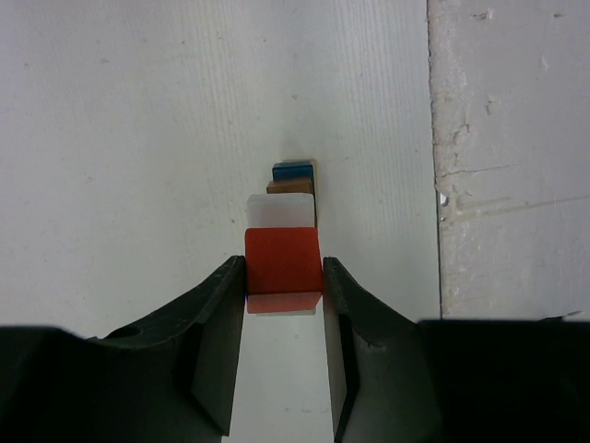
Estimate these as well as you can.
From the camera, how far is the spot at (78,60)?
Estimated at 29.4 cm.
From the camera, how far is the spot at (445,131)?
Estimated at 30.6 cm.
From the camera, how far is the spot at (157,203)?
Estimated at 32.6 cm.
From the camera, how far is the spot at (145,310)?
Estimated at 35.5 cm.
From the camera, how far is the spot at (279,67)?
Estimated at 29.6 cm.
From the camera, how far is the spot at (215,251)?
Estimated at 33.8 cm.
